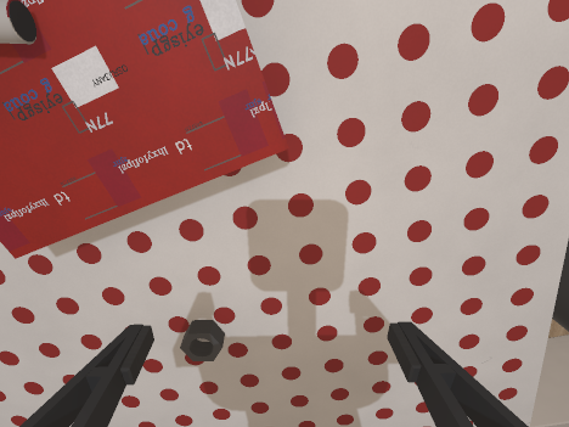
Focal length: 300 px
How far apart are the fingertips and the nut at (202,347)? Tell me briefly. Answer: My estimate: 3.6 inches.
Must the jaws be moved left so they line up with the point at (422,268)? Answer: No.
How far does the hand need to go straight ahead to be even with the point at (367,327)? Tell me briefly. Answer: About 2.3 inches, forward only.
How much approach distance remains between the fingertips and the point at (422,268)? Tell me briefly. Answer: That'd be 2.3 inches.
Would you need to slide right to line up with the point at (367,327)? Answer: Yes.
